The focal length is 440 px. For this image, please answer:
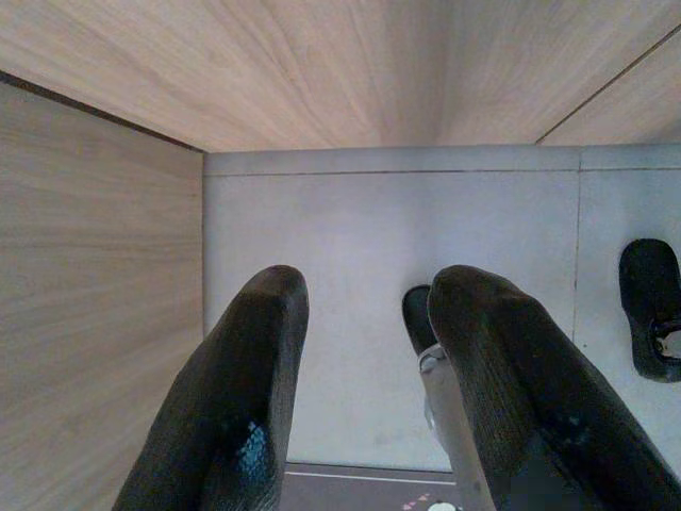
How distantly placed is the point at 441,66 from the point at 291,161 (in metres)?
0.401

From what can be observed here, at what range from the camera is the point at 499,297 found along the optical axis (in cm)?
7.7

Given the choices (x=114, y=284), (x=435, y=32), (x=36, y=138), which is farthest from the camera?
(x=114, y=284)

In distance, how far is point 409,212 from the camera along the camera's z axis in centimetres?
68.0

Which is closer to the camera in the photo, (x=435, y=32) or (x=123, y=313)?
(x=435, y=32)

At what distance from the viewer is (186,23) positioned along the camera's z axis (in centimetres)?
26.9

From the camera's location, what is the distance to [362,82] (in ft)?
1.240

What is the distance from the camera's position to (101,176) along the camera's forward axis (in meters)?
0.481

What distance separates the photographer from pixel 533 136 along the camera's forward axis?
56.7cm

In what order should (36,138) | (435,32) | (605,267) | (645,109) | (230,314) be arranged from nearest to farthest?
(230,314) < (435,32) < (36,138) < (645,109) < (605,267)

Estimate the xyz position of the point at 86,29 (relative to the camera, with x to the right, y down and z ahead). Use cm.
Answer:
(-16.5, -14.5, 27.6)

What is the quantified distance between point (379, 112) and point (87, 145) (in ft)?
1.024

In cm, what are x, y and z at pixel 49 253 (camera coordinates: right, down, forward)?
(-28.5, -0.1, 41.6)

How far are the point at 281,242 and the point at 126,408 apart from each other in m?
0.325

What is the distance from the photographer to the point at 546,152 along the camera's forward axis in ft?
2.108

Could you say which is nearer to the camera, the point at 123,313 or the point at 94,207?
the point at 94,207

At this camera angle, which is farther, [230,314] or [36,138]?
[36,138]

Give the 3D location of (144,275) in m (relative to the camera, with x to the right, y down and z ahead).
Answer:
(-0.261, 0.026, 0.565)

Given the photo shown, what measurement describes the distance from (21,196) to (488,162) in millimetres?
581

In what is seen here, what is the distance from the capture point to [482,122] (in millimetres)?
504

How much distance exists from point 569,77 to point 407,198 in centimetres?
34.1

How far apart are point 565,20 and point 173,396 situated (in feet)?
0.988

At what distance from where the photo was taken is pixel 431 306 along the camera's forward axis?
10.4cm
